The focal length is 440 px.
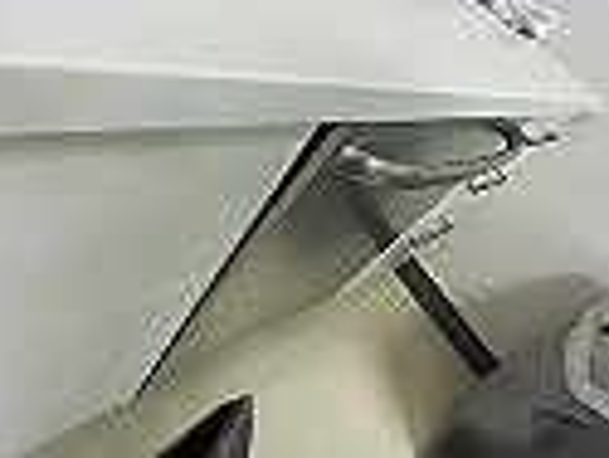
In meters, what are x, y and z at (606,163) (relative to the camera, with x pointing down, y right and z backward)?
(-0.184, 0.842, -1.210)

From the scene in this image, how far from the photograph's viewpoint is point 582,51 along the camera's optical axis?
119.2 centimetres

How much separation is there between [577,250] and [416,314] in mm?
581

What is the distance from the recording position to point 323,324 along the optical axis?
137.9 centimetres

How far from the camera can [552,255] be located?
4.430ft

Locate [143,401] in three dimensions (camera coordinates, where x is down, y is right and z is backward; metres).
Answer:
(0.377, -0.349, -0.972)

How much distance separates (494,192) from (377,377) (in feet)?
2.298

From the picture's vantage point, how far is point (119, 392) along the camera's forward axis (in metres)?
0.783

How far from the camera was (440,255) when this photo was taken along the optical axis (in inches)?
62.80

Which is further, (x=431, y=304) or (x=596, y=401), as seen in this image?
(x=431, y=304)

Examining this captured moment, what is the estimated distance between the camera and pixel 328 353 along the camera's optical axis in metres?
1.316

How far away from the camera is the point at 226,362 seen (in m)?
1.131

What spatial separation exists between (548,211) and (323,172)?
1124mm

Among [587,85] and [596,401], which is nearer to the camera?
[596,401]

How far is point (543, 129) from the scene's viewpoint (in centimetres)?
109.3

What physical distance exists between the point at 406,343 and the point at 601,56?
103.1 cm
